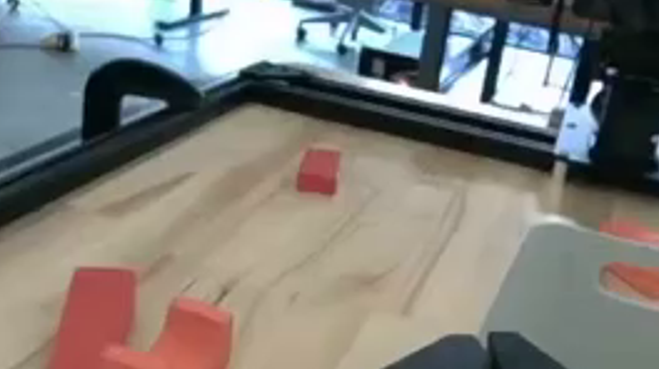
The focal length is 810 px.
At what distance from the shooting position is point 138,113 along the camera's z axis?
28.48 inches

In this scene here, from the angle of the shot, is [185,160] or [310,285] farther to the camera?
[185,160]

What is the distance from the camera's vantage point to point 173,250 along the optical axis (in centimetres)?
50.3

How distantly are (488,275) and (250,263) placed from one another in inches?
6.08

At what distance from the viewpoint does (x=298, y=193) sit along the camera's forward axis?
613 millimetres

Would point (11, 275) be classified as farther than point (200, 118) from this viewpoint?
No

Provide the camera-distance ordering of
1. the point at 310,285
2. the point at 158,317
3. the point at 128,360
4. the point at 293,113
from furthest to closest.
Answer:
the point at 293,113 > the point at 310,285 > the point at 158,317 > the point at 128,360

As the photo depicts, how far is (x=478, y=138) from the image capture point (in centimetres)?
75.4

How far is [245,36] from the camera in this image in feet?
14.698

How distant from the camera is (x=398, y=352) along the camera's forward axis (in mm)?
425

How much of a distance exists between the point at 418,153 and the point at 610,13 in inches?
9.73

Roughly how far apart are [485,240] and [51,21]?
4.037m

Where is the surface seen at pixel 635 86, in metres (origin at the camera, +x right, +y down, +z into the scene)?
(0.271, -0.087, 0.696)

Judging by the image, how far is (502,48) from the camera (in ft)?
9.482

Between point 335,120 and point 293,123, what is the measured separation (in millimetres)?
46

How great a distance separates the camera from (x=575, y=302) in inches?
15.97

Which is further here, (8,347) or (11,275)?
(11,275)

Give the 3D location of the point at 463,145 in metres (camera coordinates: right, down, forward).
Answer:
(0.127, -0.036, 0.756)

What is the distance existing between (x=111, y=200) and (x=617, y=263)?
13.23 inches

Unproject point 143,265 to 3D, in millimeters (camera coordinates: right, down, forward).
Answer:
(-107, 48, 481)

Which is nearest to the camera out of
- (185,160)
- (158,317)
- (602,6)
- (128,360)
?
(128,360)

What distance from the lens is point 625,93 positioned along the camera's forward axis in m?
0.700

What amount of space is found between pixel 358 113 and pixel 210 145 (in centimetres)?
16.7
